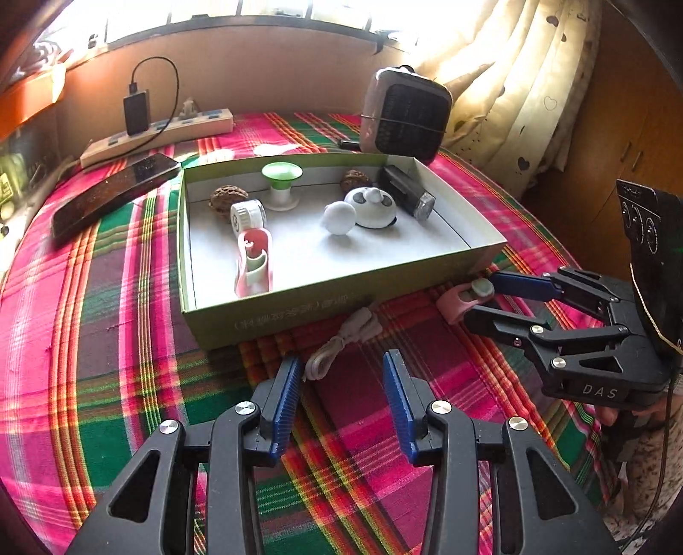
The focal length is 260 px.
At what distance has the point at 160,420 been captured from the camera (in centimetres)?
9.5

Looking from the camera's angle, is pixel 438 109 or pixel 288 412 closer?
pixel 288 412

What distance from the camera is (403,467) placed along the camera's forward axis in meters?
0.106

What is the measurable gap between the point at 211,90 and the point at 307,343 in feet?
1.702

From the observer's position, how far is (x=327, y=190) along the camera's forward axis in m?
0.239

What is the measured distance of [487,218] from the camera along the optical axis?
29.5cm

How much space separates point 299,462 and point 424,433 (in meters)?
0.065

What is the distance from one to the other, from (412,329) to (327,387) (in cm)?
6.6

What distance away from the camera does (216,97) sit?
367mm

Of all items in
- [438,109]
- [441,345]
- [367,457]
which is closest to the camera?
[367,457]

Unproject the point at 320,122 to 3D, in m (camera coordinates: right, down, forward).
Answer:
(-0.039, -0.308, 0.414)

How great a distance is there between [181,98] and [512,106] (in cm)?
82.4

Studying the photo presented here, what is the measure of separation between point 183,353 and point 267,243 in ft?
0.272

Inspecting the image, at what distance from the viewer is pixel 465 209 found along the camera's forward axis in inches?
8.82

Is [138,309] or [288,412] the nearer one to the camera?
[288,412]

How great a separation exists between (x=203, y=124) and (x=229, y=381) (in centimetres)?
36.2

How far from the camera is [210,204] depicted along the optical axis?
0.170 meters

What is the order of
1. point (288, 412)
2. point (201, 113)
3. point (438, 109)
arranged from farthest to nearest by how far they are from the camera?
1. point (201, 113)
2. point (438, 109)
3. point (288, 412)

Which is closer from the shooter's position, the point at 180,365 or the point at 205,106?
the point at 180,365

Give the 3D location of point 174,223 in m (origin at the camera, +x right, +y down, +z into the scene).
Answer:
(-0.135, -0.054, 0.177)

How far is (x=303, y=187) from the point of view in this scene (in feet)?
0.768

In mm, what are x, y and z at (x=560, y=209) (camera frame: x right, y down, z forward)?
(835, -308, 708)

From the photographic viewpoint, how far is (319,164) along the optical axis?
8.86 inches
